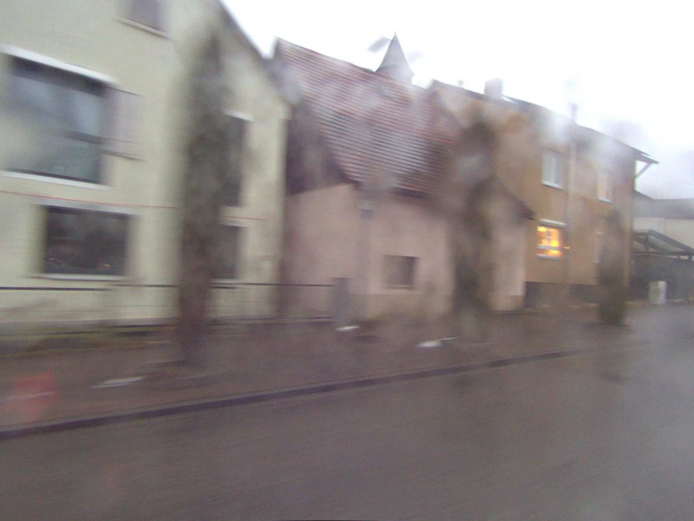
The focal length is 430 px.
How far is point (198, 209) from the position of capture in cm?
512

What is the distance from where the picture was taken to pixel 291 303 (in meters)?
10.3

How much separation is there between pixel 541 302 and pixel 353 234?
8.76 meters

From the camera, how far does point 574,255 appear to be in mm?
16871

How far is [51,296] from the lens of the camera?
328 inches

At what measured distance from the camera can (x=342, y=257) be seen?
1057cm

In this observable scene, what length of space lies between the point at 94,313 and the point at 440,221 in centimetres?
913

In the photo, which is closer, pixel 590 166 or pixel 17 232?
pixel 17 232

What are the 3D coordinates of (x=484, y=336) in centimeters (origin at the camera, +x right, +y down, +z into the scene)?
(251, 133, 791)

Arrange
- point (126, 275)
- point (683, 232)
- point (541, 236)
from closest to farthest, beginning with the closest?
point (126, 275), point (541, 236), point (683, 232)

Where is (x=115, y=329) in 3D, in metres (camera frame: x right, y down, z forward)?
(-4.03, 1.14, 7.25)

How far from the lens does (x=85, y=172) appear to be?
8.68m

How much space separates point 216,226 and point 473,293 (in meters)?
4.64

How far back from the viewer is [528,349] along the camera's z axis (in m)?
7.78

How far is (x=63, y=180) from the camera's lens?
8.42 meters

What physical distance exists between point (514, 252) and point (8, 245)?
1379 centimetres

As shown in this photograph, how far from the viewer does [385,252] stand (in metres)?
11.5

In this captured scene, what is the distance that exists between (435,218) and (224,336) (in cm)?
707

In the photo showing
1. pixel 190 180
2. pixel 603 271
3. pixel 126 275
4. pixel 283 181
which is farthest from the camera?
pixel 283 181

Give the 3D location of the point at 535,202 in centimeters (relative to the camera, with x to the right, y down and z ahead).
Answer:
(658, -193, 1521)

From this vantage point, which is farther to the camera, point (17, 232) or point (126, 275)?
point (126, 275)

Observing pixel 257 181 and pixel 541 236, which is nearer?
pixel 257 181

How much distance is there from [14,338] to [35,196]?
8.76 feet
